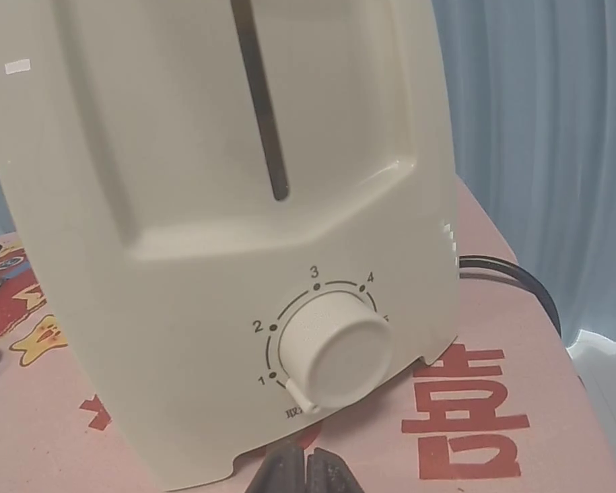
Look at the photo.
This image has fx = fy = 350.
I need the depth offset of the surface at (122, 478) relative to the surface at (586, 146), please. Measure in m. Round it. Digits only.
-0.66
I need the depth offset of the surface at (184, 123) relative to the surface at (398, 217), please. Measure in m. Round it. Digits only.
-0.03
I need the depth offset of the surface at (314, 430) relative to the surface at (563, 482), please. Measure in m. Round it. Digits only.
0.04
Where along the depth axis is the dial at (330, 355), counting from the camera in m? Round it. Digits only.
0.08
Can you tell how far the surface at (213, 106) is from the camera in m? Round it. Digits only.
0.07
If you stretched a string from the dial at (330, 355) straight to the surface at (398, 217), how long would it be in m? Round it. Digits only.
0.04
